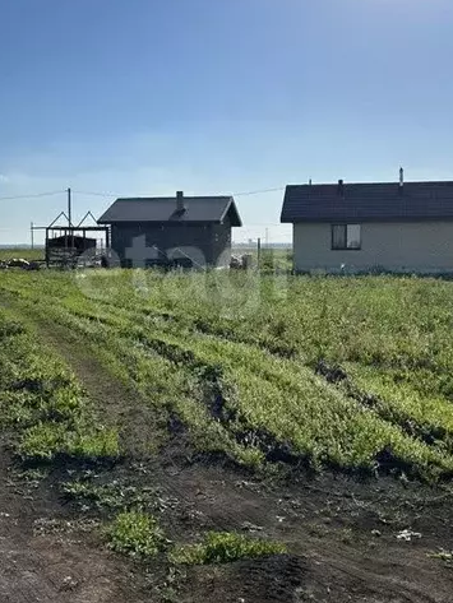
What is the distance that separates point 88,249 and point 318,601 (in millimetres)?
35380

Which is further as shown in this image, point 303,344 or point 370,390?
point 303,344

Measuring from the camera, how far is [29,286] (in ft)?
75.6

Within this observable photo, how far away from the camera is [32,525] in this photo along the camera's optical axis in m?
5.10

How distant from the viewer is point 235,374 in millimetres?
9235

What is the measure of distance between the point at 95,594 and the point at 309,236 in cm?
2872

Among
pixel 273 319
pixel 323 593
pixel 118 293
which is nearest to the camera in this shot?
pixel 323 593

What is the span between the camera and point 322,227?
105 ft

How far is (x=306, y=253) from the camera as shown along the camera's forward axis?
3220 centimetres

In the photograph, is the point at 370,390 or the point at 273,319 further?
the point at 273,319

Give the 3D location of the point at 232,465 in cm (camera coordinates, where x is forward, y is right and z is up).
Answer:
(644, 5, -149)

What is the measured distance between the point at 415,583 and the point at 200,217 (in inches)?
1320

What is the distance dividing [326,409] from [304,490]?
6.35ft

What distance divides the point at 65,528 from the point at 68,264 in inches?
1255

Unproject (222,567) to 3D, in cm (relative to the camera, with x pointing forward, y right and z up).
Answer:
(448, -3, -167)

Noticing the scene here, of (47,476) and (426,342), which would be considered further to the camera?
(426,342)

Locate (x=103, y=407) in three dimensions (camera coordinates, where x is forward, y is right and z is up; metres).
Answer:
(8.09, -1.42, -1.22)

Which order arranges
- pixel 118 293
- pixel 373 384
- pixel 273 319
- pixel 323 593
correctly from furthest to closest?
pixel 118 293 → pixel 273 319 → pixel 373 384 → pixel 323 593

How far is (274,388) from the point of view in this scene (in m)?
8.63

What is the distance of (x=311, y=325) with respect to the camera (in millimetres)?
13063

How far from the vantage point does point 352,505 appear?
560cm

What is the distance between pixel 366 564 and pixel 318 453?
6.54ft

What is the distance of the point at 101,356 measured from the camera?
1072 cm
